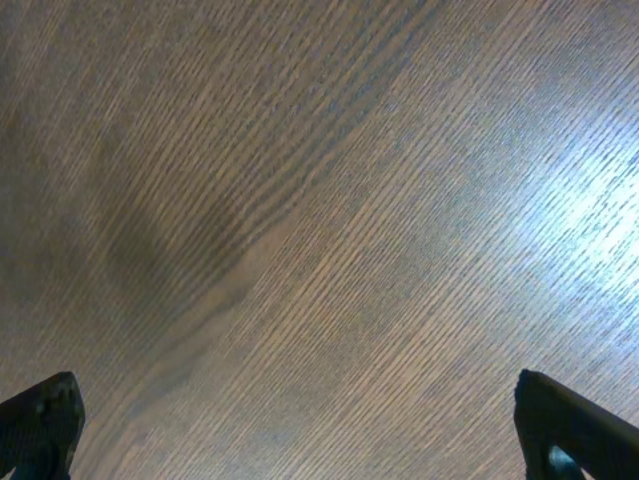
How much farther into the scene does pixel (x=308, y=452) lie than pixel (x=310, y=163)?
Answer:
3.1 cm
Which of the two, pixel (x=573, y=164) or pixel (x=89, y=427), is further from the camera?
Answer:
pixel (x=89, y=427)
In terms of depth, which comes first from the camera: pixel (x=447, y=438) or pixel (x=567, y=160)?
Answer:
pixel (x=567, y=160)
